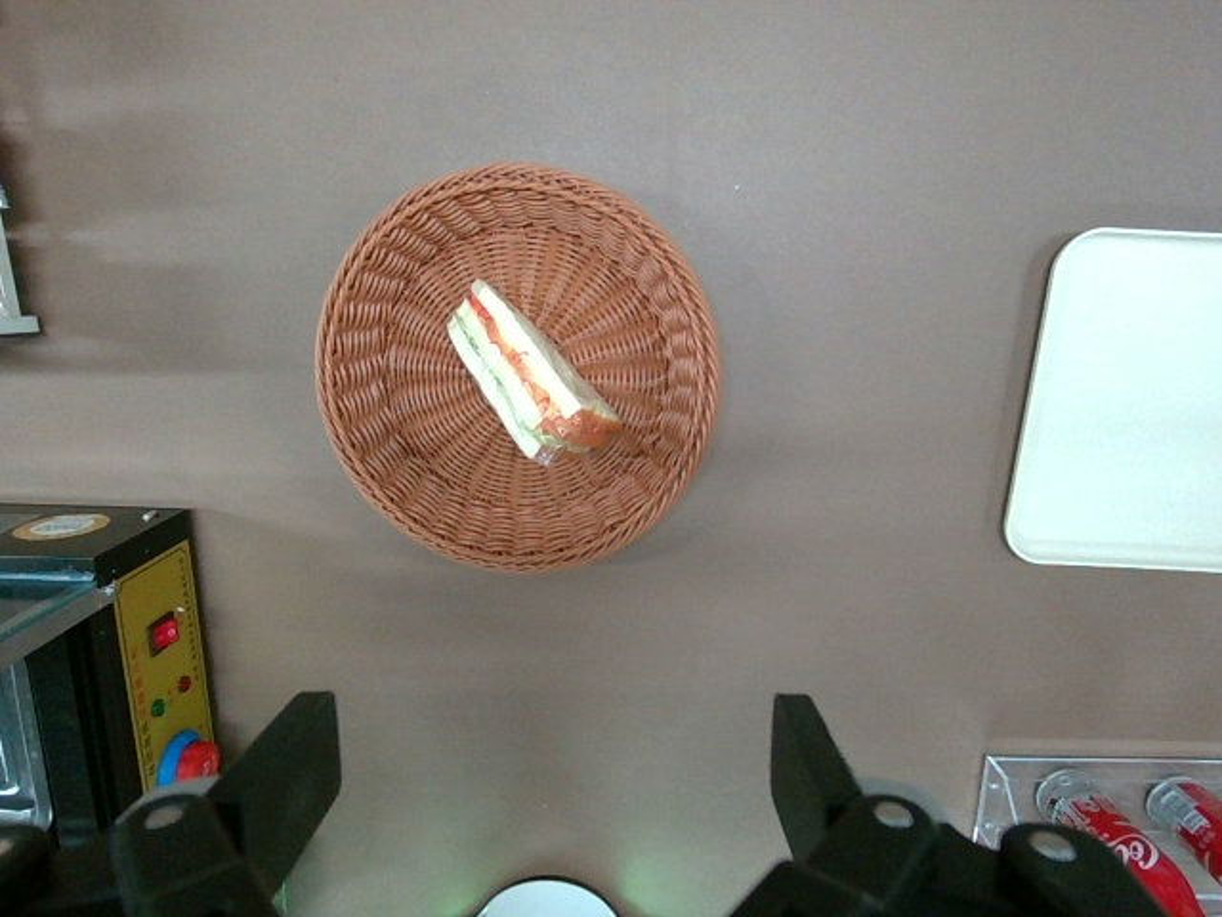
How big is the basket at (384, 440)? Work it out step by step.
Actual size ≈ 28.9 cm
Edges: (517, 165), (517, 570)
Size in the image = 570 − 165 = 405 px
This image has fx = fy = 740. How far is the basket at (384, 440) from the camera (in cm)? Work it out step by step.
Distance = focal length × actual size ÷ size in the image = 740 × 28.9 ÷ 405 = 52.8 cm
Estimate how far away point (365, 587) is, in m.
0.632
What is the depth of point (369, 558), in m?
0.626
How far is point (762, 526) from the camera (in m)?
0.613
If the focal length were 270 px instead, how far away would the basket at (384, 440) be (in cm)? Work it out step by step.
Distance = focal length × actual size ÷ size in the image = 270 × 28.9 ÷ 405 = 19.3 cm
